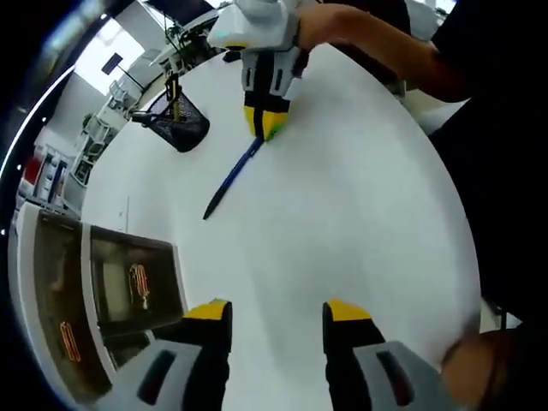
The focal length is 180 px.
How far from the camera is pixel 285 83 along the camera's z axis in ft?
0.54

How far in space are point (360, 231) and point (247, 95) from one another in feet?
0.74

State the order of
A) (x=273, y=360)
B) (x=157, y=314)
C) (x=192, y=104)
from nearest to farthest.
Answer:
(x=157, y=314)
(x=273, y=360)
(x=192, y=104)

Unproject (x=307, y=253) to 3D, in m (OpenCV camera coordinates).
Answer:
(0.034, 0.040, 0.203)

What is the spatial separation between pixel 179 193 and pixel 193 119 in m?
0.13

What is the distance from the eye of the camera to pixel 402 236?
0.18m

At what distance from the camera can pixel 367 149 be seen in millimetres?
211

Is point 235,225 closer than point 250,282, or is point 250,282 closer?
point 250,282

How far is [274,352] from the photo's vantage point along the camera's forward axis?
0.18 metres

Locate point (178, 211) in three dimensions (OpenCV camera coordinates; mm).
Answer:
(-168, -11, 272)

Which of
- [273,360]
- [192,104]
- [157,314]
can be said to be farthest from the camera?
[192,104]

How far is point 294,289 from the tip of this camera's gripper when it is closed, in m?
0.08

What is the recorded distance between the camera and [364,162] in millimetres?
209

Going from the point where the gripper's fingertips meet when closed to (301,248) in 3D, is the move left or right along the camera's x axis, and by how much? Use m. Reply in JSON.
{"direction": "right", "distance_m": 0.030}

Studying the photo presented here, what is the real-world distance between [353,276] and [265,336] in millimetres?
130

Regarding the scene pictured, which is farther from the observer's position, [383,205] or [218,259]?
[218,259]

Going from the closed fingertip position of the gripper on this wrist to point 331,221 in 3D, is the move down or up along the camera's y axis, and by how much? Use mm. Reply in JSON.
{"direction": "up", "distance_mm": 46}

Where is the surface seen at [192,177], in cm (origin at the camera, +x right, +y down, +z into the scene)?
(-14.7, -6.9, 28.1)

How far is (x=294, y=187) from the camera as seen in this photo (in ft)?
0.74

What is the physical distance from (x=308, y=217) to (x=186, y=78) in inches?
25.56

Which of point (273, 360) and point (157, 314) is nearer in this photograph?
point (157, 314)

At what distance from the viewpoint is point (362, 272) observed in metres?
0.18

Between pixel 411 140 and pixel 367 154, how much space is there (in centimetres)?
8.4

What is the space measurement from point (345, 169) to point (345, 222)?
0.223ft

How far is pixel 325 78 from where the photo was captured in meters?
0.26

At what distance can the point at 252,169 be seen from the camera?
0.820 feet

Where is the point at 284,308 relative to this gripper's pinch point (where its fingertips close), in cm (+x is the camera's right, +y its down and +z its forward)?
(1.1, 5.7, 7.0)
